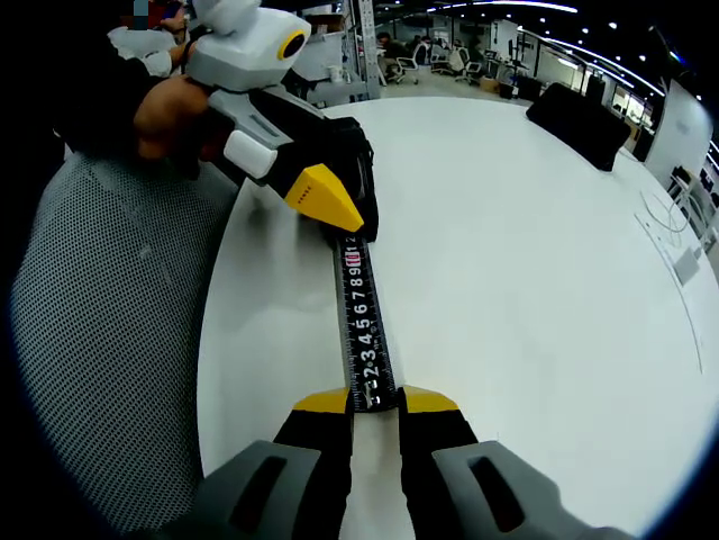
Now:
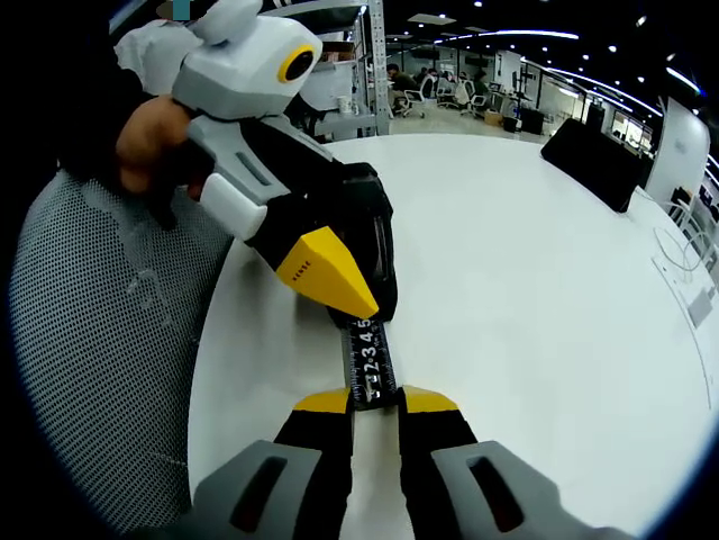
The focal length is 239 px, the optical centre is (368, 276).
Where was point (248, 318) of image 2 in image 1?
[255, 256]
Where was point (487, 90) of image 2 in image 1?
[482, 57]
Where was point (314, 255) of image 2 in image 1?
[314, 182]
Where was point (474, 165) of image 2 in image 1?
[459, 124]
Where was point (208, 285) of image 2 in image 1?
[216, 238]
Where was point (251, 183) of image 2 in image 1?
[264, 135]
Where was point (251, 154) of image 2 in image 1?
[260, 116]
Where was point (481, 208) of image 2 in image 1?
[463, 159]
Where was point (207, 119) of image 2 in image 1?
[223, 92]
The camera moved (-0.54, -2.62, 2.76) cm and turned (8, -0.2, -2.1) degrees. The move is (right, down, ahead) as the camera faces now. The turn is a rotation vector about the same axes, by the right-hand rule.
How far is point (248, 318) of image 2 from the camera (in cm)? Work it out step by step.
In image 1: (255, 256)
Lens distortion: too large to triangulate
Depth by eye ≈ 16.3 cm
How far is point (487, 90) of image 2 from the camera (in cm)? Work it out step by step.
In image 1: (482, 57)
Lens distortion: too large to triangulate
Depth by eye ≈ 308.4 cm
